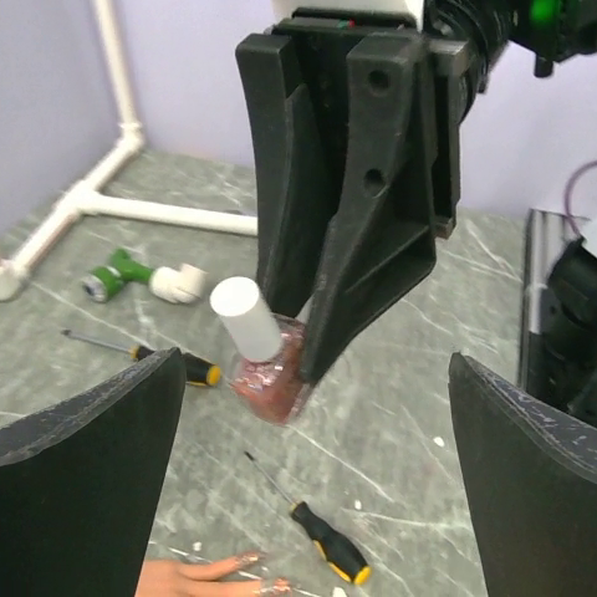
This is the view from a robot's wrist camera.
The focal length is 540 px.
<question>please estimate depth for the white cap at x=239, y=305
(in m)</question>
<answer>0.171 meters</answer>
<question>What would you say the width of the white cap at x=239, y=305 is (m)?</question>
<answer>0.016 meters</answer>
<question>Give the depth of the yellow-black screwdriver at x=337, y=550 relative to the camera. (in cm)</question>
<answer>43.2 centimeters</answer>
